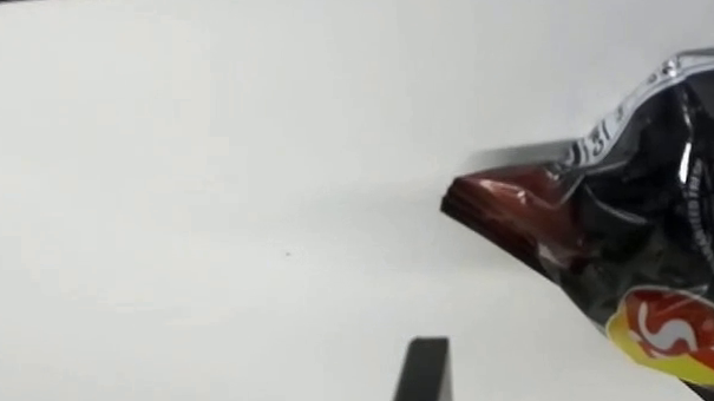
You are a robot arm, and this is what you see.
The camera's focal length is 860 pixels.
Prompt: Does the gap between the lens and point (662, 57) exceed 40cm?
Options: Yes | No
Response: No

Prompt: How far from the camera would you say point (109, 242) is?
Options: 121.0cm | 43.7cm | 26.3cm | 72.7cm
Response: 26.3cm

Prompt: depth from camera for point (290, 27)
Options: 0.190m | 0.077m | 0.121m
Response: 0.190m

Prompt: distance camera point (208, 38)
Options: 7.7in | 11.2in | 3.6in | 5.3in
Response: 7.7in

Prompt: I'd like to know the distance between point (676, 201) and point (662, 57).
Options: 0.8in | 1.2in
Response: 1.2in

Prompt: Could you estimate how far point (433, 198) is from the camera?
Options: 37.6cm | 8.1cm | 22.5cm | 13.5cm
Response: 22.5cm

